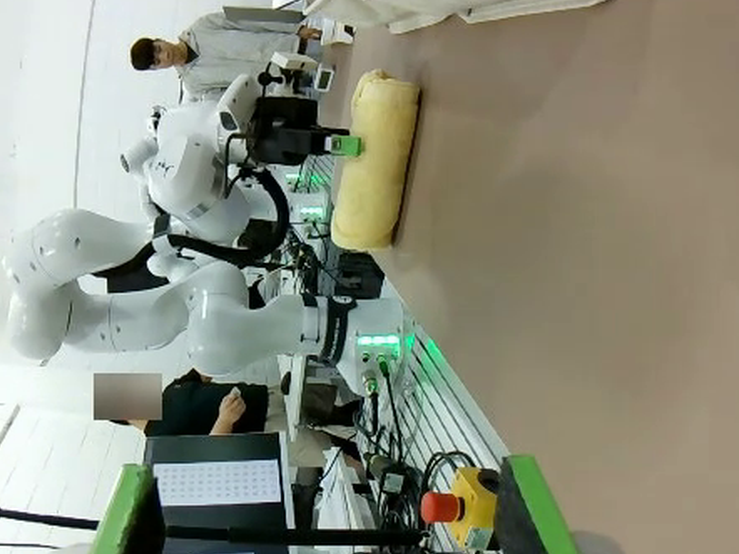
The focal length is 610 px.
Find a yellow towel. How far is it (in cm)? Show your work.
Location: (378, 159)
Edges: (362, 250), (391, 76)
Apparent span = sqrt((391 - 362)^2 + (250 - 76)^2) = 176 px
Actual span: about 21.3 cm
Depth = focal length * actual span / apparent span = 610 * 21.3 / 176 = 73.8 cm
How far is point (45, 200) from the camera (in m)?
4.31
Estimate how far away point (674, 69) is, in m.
0.27
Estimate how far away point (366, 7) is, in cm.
64.2
